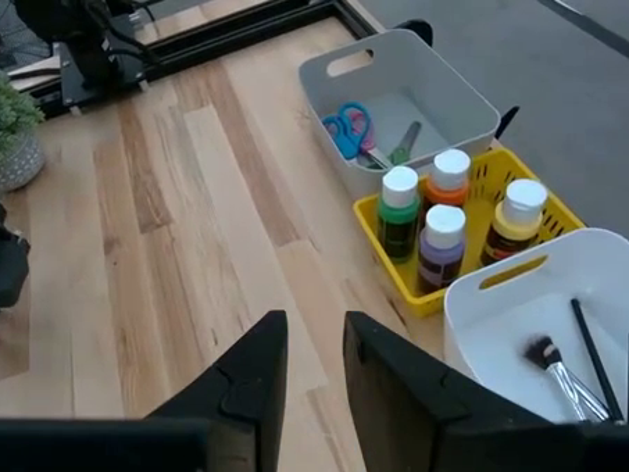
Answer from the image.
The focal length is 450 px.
Suppose you drive the end effector forward by 20 centimetres. Would you still come up short of the thin dark-handled brush near (614, 408)? Format: JSON
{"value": false}

How much lateral travel brings the tool tip in line with the thin dark-handled brush near (614, 408) (centimetres)? Round it. Format: JSON Positive means left.
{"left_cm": -23}

Along the gripper's own up/down axis, how far is the thin dark-handled brush near (614, 408) from the gripper's pointing line (centimetres)? Round it. Format: JSON Use signs: + is up.
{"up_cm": -16}

